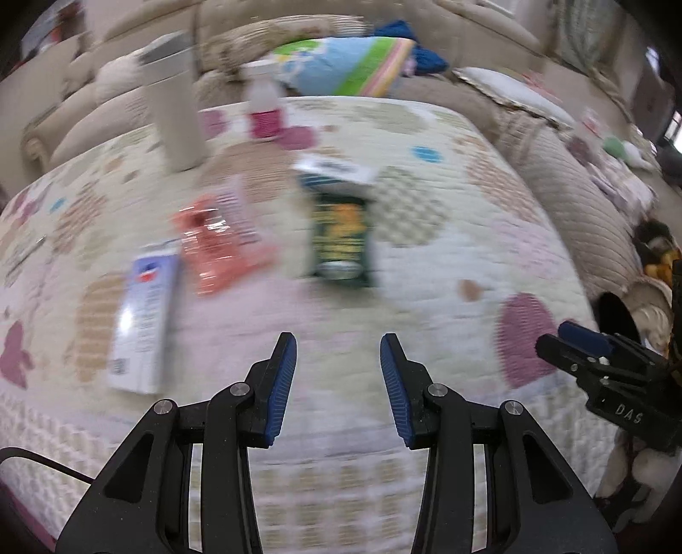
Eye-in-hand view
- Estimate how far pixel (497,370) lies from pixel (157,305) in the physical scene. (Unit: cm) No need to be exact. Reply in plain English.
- In the real scene, pixel (157,305) and pixel (497,370) are separated by 26 cm, point to point.
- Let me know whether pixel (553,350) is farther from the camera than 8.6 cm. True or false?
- true
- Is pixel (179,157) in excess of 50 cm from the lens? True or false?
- false
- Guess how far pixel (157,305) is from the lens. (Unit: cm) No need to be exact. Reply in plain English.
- From the viewpoint of this photo, pixel (157,305) is 16 cm away.
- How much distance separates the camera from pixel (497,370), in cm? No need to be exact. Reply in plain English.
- Pixel (497,370) is at a depth of 17 cm.
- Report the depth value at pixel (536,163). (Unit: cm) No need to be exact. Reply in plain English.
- Looking through the camera, pixel (536,163) is about 73 cm away.
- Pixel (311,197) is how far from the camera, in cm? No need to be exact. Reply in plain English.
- Seen from the camera, pixel (311,197) lies at a depth of 24 cm.
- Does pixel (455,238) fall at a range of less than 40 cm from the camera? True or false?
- true
